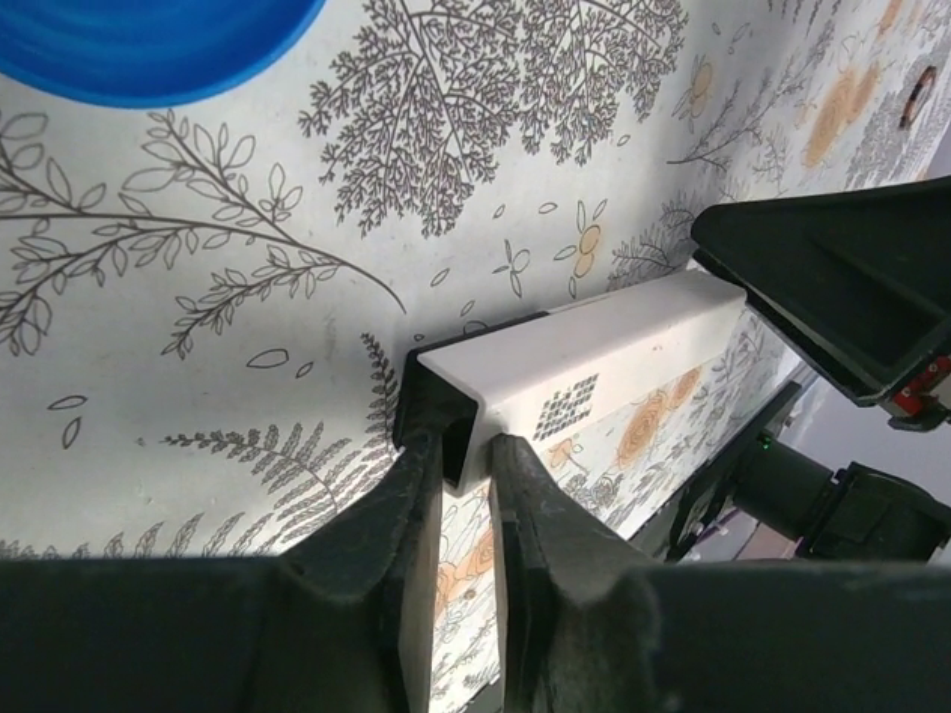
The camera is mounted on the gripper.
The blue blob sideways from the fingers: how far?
left 37 mm
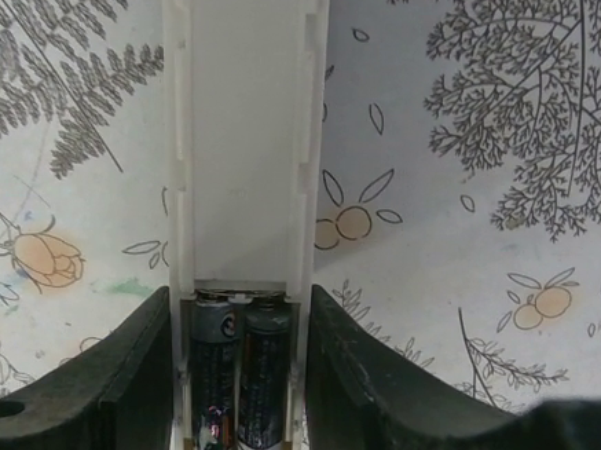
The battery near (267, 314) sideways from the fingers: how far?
right 6 mm
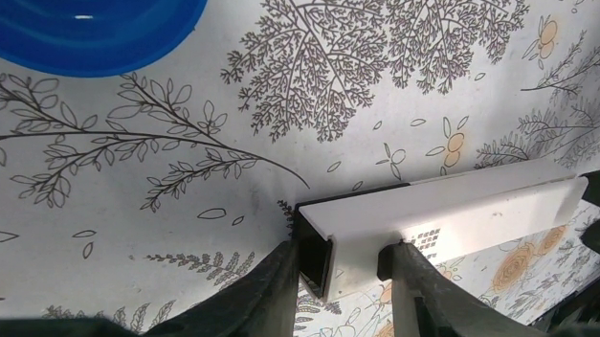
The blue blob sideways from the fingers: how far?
left 48 mm
